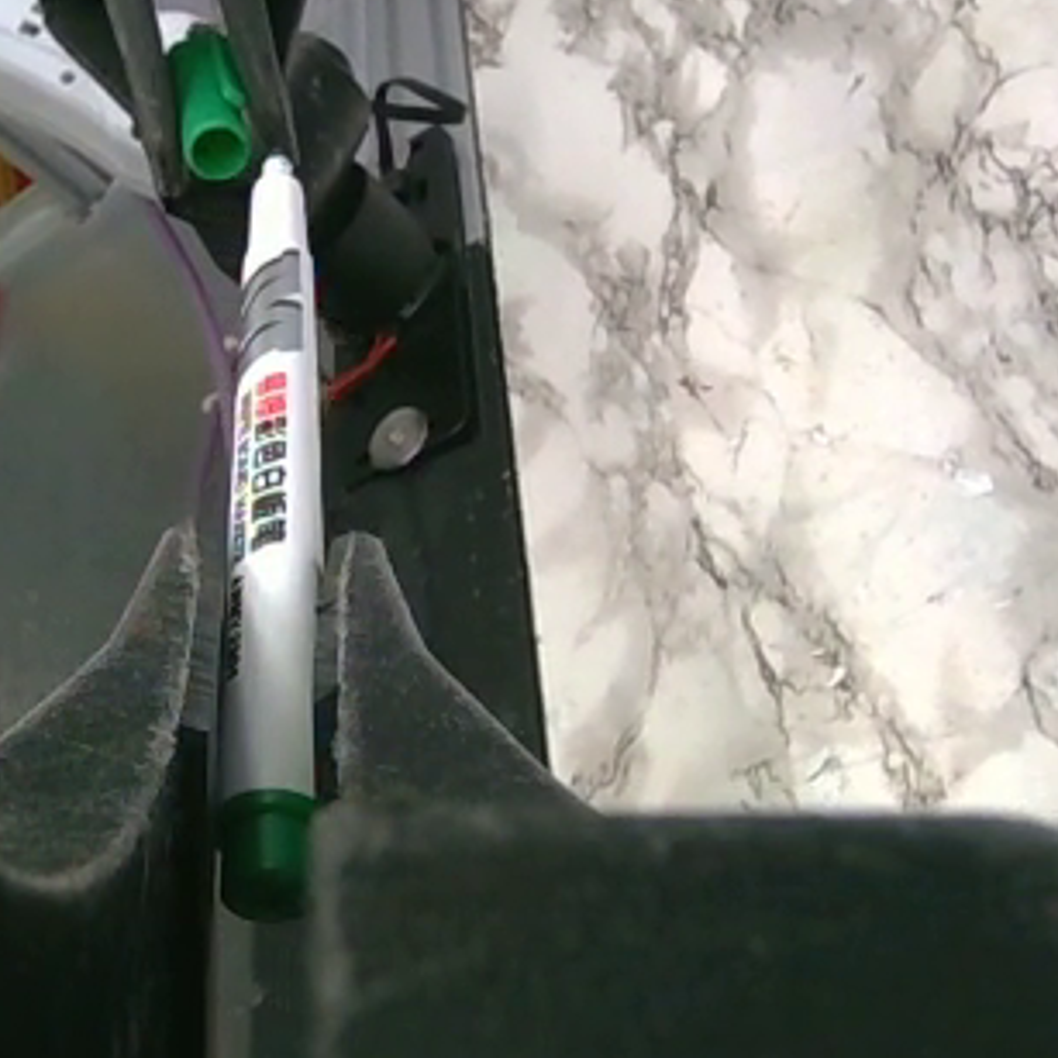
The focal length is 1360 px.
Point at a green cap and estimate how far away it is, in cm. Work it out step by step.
Position in the image: (208, 80)
Edge pixels: (200, 28), (224, 181)
Apparent size = √((224 − 200)² + (181 − 28)²) = 155 px
Physical size ≈ 2.7 cm
Depth = focal length × physical size ÷ apparent size = 1360 × 2.7 ÷ 155 = 23.7 cm
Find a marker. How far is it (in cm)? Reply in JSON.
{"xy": [277, 525], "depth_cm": 14.3}
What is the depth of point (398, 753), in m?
0.088
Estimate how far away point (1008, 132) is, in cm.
45.3
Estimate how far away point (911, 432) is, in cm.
41.7
